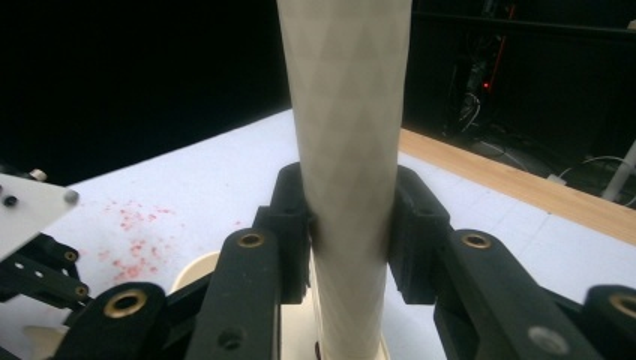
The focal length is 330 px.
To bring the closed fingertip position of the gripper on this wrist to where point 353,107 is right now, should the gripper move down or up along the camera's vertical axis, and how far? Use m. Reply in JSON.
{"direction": "up", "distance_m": 0.021}

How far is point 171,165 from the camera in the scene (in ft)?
1.36

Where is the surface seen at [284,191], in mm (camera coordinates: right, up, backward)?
(-9, -3, -88)

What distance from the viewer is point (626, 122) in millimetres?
1224

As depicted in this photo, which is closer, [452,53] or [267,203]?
[267,203]

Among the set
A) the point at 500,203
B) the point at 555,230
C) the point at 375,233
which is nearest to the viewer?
the point at 375,233

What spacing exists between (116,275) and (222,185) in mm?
142

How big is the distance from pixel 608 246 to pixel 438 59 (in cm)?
124.9

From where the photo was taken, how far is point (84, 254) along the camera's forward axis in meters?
0.29

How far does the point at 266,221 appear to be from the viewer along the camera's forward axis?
0.08m

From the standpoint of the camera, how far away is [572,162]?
1.44 meters

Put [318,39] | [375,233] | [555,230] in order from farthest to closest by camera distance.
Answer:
[555,230], [375,233], [318,39]

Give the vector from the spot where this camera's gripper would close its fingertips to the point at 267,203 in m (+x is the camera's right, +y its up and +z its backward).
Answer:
(-0.061, -0.018, -0.230)

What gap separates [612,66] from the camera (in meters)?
1.22

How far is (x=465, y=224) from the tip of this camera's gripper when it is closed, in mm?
238

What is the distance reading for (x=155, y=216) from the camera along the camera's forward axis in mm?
329

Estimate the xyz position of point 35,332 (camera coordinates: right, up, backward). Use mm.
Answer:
(-184, -100, -212)

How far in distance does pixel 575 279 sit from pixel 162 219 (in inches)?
14.35

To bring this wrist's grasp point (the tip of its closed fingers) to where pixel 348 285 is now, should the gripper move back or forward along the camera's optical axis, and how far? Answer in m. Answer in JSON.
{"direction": "back", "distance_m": 0.020}

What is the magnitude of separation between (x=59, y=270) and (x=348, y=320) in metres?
0.19

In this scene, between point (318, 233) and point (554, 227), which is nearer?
point (318, 233)

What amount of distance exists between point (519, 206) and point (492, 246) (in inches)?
12.15

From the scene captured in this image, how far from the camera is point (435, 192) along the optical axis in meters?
0.35

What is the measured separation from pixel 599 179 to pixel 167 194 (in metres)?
1.66

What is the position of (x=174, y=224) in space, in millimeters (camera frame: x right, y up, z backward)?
(-140, -44, -318)

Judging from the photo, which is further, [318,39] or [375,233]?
[375,233]

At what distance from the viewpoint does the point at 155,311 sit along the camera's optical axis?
0.185 feet
